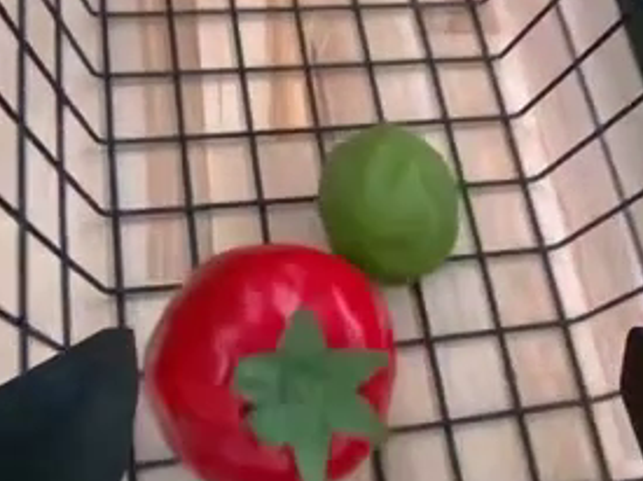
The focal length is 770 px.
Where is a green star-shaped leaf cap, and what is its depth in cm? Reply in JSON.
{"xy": [298, 381], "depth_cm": 18.7}
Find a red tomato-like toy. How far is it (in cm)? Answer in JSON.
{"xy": [272, 342], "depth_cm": 18.8}
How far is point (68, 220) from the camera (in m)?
0.261
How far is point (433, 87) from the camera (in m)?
0.305
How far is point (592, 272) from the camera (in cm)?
28.2
